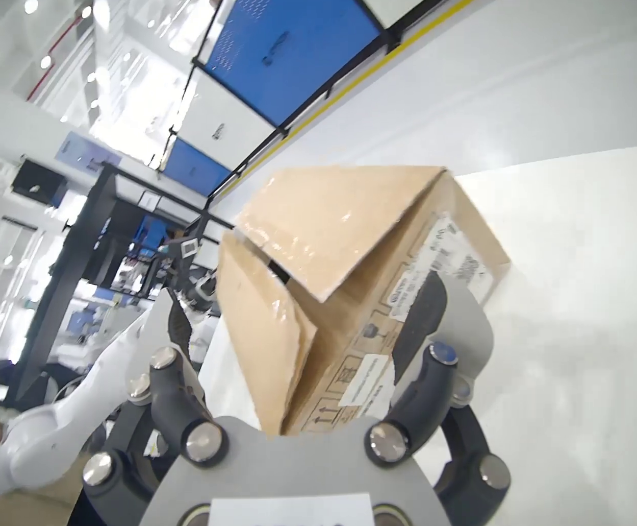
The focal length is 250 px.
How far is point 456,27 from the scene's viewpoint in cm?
138.9

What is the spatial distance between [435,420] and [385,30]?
2510 mm

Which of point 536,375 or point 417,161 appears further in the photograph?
point 417,161

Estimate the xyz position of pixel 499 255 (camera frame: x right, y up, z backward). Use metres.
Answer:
(0.177, 0.006, -0.241)

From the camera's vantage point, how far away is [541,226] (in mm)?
240

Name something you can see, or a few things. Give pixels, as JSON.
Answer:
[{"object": "box", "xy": [315, 233]}]

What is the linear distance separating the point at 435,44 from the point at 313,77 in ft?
3.775

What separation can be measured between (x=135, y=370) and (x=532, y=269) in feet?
1.023

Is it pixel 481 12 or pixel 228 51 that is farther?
pixel 228 51

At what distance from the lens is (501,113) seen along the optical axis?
98.2cm

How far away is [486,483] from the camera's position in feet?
0.206

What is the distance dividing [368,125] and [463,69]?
0.629m

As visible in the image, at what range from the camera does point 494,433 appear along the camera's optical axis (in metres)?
0.215

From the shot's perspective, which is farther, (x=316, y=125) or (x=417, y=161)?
(x=316, y=125)

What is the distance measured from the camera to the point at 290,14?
1.761 metres

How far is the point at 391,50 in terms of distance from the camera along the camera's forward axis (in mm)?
1882

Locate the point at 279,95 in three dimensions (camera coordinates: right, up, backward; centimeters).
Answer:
(-41.1, 171.5, -249.0)

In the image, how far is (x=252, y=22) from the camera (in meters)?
1.850
